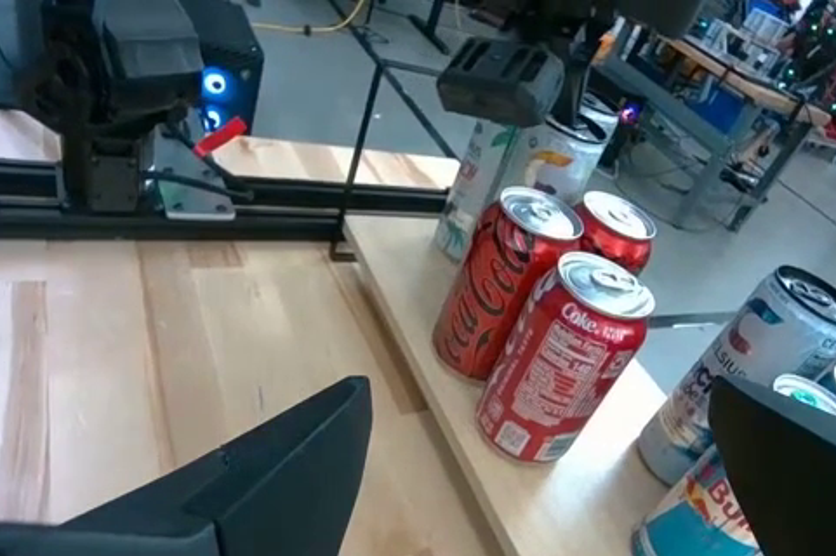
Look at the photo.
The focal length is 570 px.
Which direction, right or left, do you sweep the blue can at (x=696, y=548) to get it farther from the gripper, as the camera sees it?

right

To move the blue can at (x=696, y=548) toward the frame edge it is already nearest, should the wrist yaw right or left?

left

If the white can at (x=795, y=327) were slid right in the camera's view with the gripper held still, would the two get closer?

no

